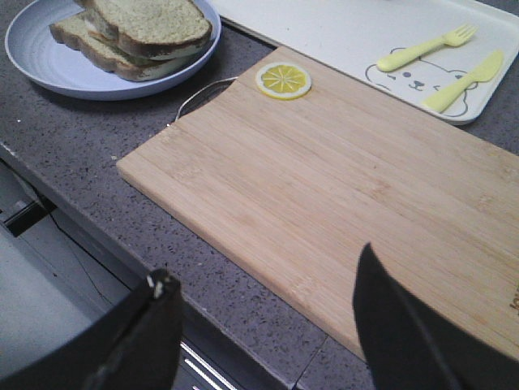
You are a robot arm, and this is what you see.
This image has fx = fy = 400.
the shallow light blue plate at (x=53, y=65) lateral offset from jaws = left: 22.7 cm
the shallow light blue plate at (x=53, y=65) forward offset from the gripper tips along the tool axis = 35.5 cm
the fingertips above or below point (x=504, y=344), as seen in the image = above
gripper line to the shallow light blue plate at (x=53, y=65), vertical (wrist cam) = up: 3.9 cm
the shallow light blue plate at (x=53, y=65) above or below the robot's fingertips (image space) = above
